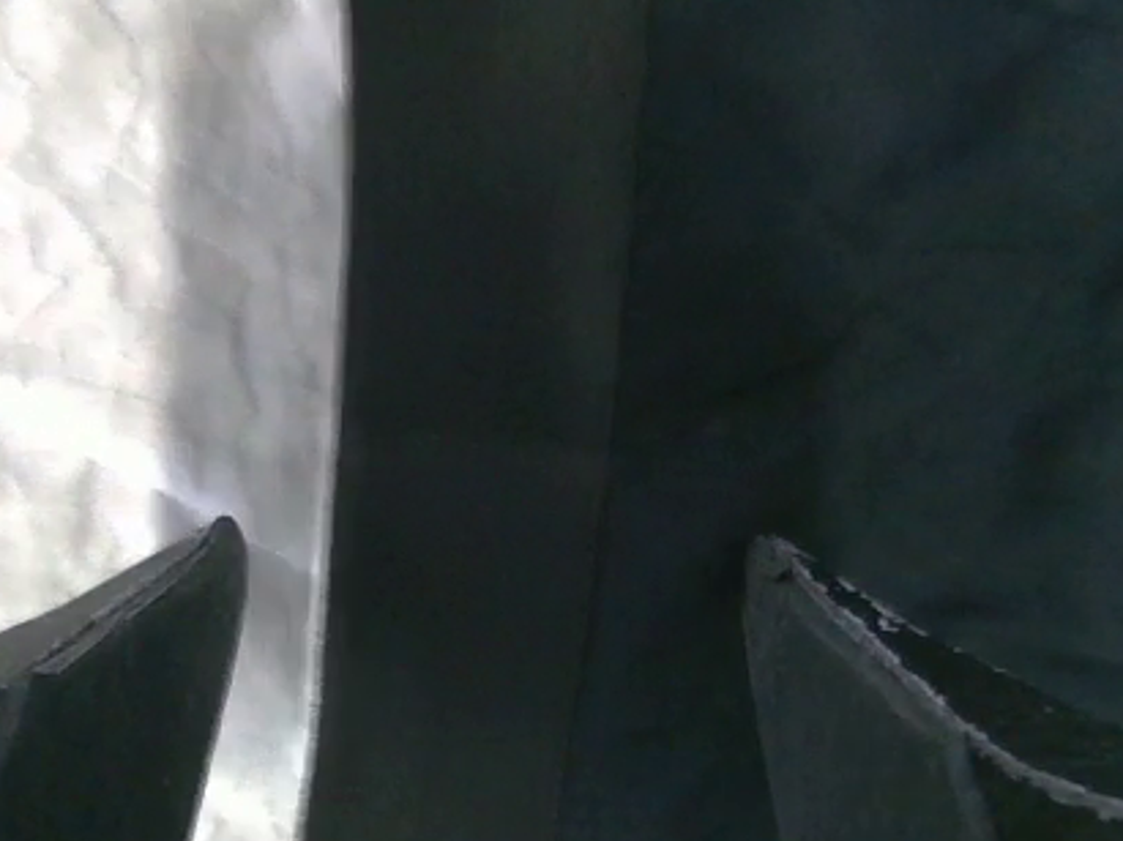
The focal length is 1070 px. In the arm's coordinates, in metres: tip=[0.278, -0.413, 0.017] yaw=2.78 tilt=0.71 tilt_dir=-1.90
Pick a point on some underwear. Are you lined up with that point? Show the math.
Underwear: pixel (484, 315)
Spot straight below the gripper: (493, 551)
Gap right in the picture ≈ -0.001 m
Gap up in the picture ≈ 0.034 m
Picture right, in the arm's axes = (cos(yaw), sin(yaw)) = (cos(2.78), sin(2.78)) = (-0.935, 0.354)
Picture up, in the arm's axes = (-sin(yaw), cos(yaw)) = (-0.354, -0.935)
Move = gap right × picture right + gap up × picture up = -0.001 × (-0.935, 0.354) + 0.034 × (-0.354, -0.935) = (-0.011, -0.032) m
New position = tip + move = (0.278, -0.413) + (-0.011, -0.032) = (0.267, -0.445) m
Length of the move = √((-0.011)² + (-0.032)²) = 0.034 m
Lined up (within 0.02 m)? 0.034 ≥ 0.02, so no
